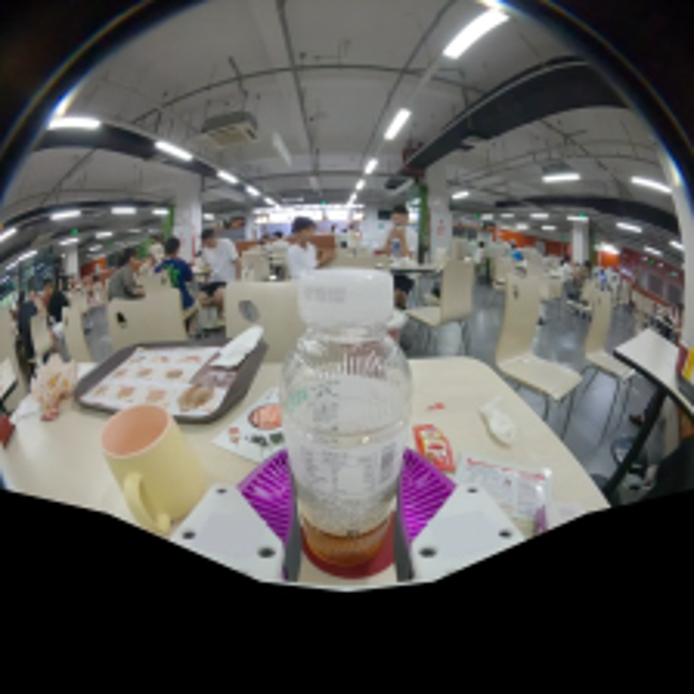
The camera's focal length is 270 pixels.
Work out how far pixel 336,478 is from the camera's viewpoint. (Unit: m)

0.10 metres

Distance of pixel 336,478 relative to pixel 447,404 in m?

0.31 metres

Please estimate how far pixel 271,209 lies from pixel 221,326. (Unit: m)

5.64 metres

